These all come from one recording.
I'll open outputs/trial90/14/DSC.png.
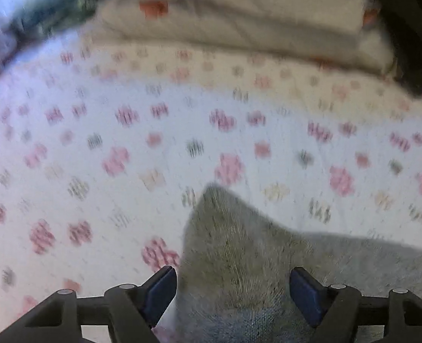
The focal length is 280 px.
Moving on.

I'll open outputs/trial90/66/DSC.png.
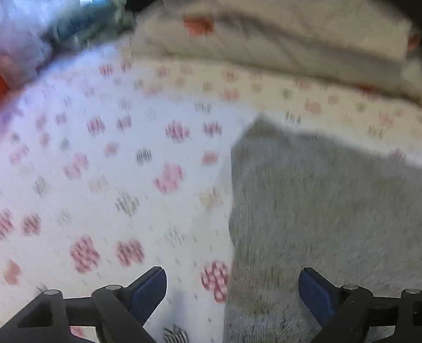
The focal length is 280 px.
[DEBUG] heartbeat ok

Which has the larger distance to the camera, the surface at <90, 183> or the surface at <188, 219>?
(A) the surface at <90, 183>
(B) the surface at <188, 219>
A
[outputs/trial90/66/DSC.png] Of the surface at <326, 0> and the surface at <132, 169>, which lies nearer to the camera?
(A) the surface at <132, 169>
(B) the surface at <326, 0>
A
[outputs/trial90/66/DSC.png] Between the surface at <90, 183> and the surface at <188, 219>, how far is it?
5 inches
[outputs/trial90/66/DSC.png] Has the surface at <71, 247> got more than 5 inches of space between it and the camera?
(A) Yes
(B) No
A
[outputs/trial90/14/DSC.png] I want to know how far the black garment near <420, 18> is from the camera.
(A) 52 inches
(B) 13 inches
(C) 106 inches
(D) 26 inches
B
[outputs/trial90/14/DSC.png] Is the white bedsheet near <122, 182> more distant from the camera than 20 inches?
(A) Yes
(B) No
B
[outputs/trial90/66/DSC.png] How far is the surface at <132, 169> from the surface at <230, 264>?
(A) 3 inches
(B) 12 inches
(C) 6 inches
C
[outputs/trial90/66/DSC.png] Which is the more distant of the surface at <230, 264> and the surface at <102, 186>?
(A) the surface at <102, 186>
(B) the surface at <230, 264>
A
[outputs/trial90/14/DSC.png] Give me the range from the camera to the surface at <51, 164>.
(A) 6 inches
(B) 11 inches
B
